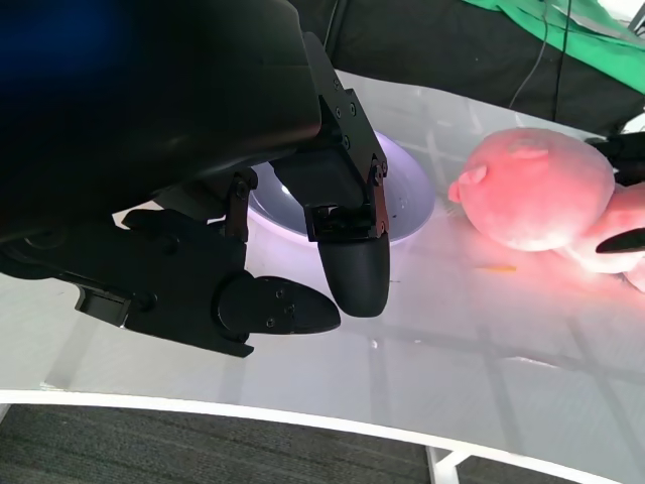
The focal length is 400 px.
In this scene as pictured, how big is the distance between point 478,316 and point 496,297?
0.105ft

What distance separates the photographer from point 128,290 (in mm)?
84

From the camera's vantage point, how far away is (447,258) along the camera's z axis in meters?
0.349

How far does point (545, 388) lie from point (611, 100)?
0.955m

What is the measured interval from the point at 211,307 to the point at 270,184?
0.789 ft

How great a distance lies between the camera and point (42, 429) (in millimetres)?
784

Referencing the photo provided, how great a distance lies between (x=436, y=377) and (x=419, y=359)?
0.015m

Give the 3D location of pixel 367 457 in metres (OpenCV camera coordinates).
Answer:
(0.090, 0.493, 0.910)

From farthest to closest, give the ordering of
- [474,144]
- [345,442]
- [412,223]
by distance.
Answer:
[345,442]
[474,144]
[412,223]

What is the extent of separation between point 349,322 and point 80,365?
0.522ft

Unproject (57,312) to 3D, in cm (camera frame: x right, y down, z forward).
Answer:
(-15.4, 4.0, 22.6)

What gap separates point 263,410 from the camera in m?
0.218

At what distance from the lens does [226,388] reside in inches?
8.65

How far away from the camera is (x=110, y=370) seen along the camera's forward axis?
0.211 m

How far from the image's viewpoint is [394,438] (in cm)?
23.1

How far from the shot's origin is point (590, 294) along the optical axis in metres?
0.365

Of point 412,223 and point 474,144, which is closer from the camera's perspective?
point 412,223

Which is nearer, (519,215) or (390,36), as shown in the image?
(519,215)

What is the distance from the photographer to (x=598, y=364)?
0.306 m

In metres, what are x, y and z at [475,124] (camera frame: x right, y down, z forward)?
(0.214, -0.171, 0.578)

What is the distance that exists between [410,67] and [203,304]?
3.227 feet

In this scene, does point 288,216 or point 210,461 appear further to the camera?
point 210,461

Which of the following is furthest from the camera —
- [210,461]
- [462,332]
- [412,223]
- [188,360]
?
[210,461]
